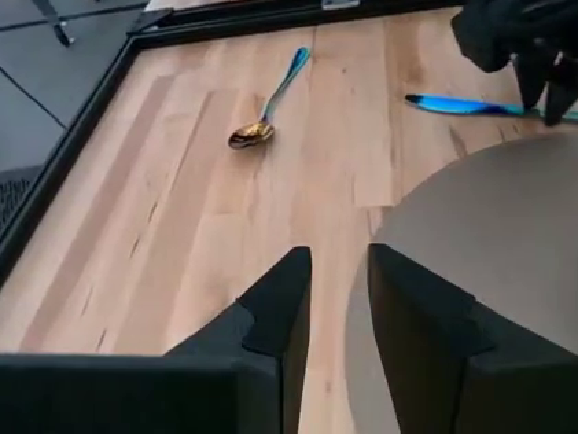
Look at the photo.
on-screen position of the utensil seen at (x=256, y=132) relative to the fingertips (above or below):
above
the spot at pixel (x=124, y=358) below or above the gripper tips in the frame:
below
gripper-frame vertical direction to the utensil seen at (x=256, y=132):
down
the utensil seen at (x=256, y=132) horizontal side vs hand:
left
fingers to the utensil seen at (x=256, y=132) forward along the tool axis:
364 mm
